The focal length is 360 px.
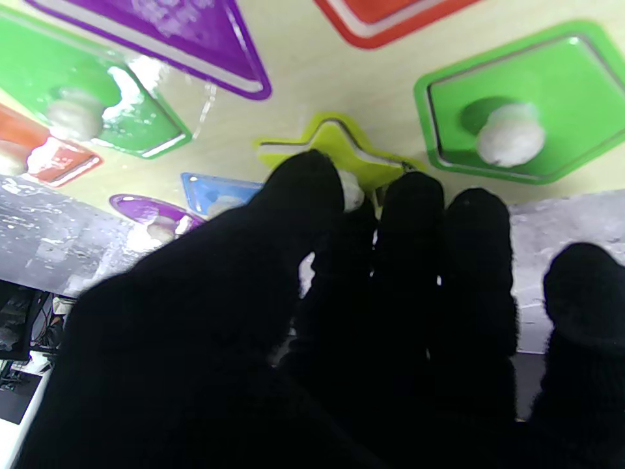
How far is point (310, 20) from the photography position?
6.9 centimetres

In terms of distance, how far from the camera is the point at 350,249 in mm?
118

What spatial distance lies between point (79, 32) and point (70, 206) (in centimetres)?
14.6

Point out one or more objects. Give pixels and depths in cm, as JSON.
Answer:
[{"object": "green pentagon", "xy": [537, 111], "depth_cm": 7.3}]

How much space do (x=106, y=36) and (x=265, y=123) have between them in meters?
0.040

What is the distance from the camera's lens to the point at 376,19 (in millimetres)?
65

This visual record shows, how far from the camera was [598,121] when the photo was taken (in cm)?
7.1

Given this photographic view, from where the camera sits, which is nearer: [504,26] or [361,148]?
[504,26]

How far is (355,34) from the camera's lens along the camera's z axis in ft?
0.225

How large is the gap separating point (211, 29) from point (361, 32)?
0.032 meters

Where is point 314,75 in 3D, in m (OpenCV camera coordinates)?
(0.001, -0.036, 0.080)

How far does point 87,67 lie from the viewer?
9.7cm

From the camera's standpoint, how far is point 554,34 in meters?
0.058

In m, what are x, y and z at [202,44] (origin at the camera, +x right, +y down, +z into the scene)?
(-0.024, -0.042, 0.081)

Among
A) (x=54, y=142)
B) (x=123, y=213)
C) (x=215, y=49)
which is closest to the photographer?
(x=215, y=49)

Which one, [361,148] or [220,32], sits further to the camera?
[361,148]

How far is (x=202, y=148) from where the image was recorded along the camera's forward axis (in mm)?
119

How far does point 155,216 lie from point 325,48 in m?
0.140
